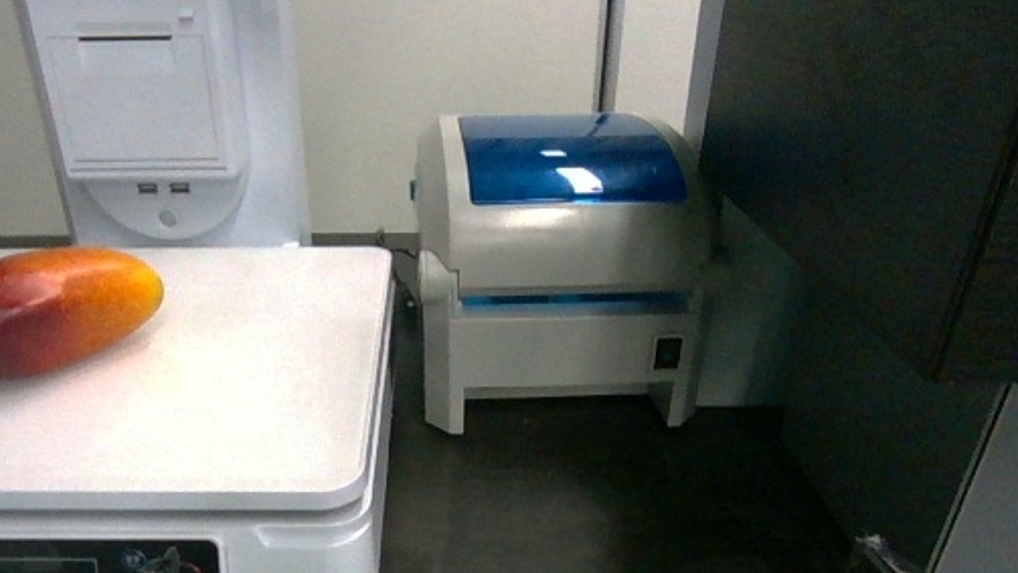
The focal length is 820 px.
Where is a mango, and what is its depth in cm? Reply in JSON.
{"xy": [31, 312], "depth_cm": 38.0}
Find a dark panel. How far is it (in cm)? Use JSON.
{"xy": [901, 118], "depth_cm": 26.9}
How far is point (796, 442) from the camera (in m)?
0.498
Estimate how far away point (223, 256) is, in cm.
55.6
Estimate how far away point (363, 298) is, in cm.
49.7
